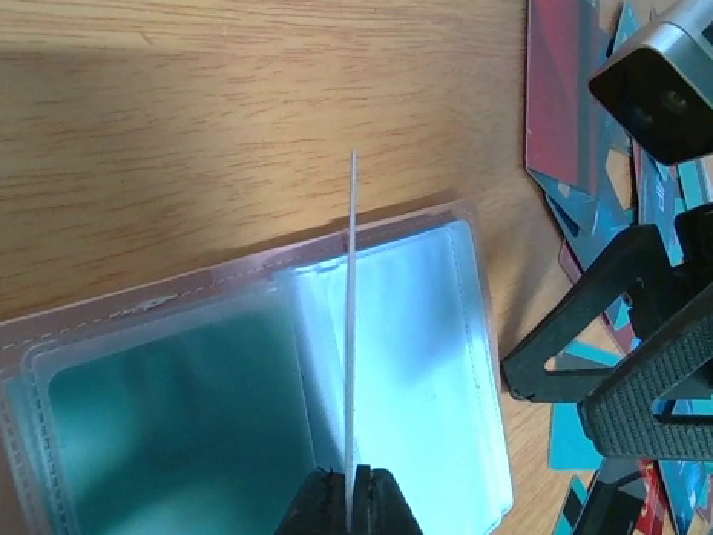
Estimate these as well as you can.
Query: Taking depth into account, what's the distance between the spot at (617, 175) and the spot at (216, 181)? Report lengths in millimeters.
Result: 230 millimetres
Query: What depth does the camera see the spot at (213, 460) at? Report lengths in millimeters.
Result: 114 millimetres
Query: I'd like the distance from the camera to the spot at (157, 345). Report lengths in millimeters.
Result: 107 millimetres
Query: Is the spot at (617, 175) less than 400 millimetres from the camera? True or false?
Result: true
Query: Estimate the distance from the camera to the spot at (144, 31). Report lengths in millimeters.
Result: 122 millimetres
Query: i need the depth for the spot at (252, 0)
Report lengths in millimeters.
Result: 142 millimetres
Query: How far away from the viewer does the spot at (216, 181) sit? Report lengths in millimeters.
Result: 132 millimetres
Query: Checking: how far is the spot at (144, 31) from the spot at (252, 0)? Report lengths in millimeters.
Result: 31 millimetres
